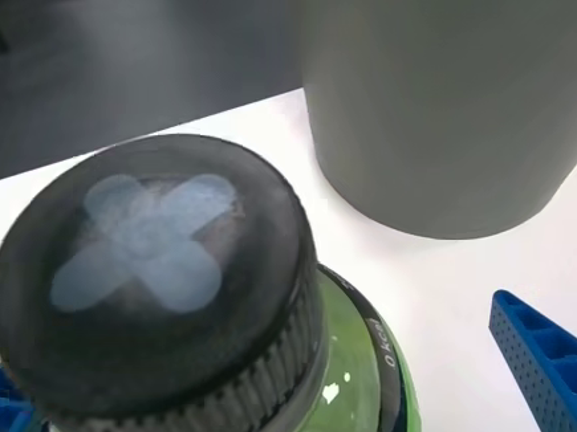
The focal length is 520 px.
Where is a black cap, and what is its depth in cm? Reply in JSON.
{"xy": [159, 302], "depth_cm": 4.4}
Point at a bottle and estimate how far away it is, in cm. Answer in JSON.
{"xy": [187, 361], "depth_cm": 4.3}
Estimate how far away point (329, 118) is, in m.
0.263
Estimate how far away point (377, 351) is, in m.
0.083
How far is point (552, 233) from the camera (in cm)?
28.6
